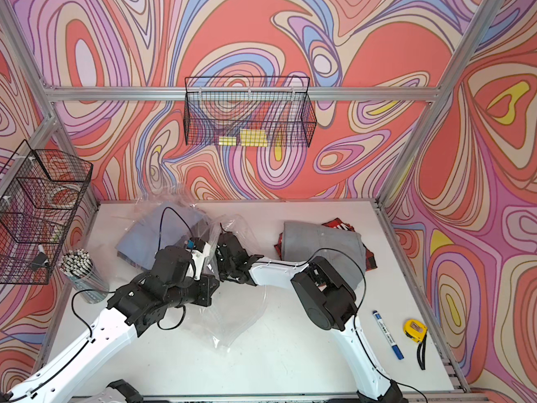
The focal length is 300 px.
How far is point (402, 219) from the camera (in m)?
1.14
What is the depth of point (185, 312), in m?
0.66
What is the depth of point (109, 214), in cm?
123.9
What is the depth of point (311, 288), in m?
0.61
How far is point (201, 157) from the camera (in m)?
1.11
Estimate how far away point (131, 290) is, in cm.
53.4
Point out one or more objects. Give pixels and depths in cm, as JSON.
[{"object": "yellow tape measure", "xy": [413, 329], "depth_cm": 86.9}, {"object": "yellow sticky note pads", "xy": [248, 139], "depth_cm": 84.7}]
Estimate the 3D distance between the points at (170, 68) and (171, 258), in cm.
63.0
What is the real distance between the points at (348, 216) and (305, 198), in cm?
18.5
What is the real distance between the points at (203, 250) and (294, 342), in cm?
41.4
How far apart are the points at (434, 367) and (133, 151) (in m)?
1.15
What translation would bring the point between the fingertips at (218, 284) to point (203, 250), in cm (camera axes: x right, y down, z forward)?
-3.1, -9.0, -6.6
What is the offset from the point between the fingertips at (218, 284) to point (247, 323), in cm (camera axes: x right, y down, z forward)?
8.0, 12.0, 7.6
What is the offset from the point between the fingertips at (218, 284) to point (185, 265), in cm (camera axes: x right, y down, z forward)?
-6.0, -6.9, -17.9
